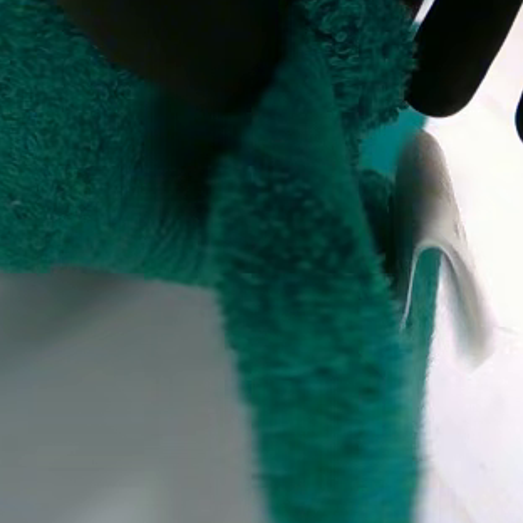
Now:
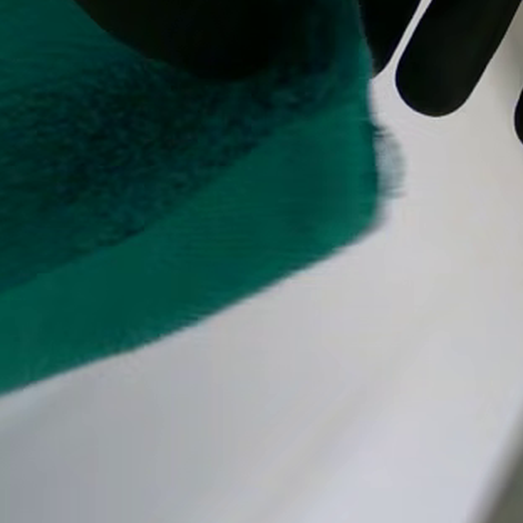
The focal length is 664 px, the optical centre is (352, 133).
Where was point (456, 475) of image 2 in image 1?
out of view
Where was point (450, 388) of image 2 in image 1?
out of view
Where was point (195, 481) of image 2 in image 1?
out of view
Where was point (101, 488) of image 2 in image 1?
out of view
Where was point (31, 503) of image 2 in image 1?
out of view
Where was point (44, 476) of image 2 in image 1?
out of view
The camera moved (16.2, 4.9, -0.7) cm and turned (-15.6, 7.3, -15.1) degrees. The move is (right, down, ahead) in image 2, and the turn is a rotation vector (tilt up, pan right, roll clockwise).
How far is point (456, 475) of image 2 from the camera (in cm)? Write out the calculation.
Same point in image 1: out of view, so can't triangulate
Estimated depth ≈ 43.5 cm
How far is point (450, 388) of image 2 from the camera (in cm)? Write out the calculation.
Same point in image 1: out of view, so can't triangulate
Estimated depth ≈ 45.3 cm
